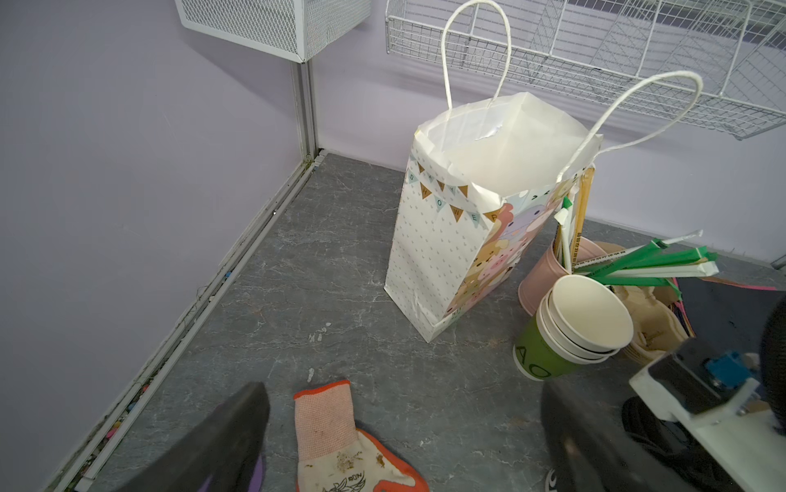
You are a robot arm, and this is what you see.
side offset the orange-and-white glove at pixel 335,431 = 7.0 centimeters left
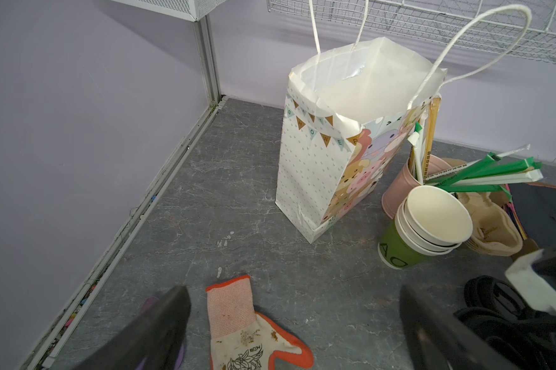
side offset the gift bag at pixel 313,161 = 3.3 centimeters right
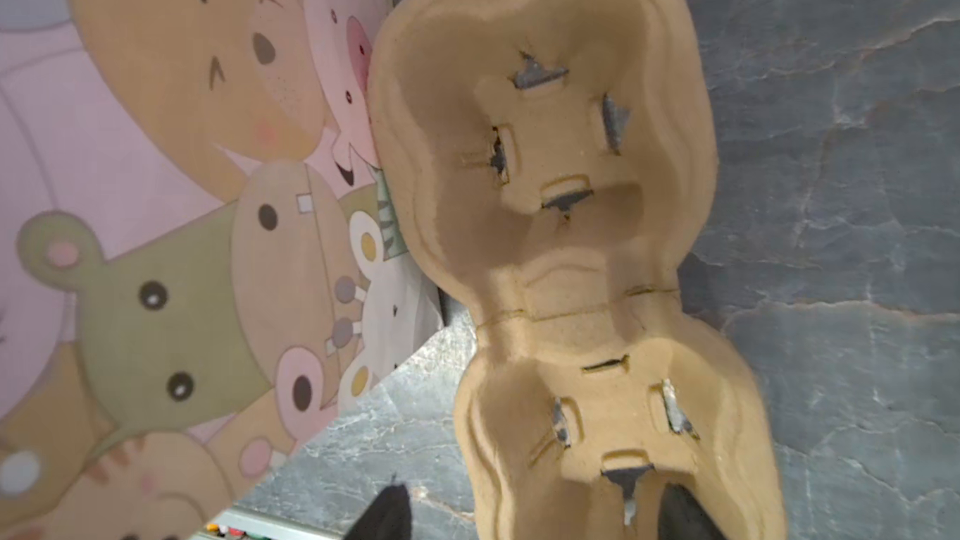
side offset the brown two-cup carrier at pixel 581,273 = 1.6 centimeters right
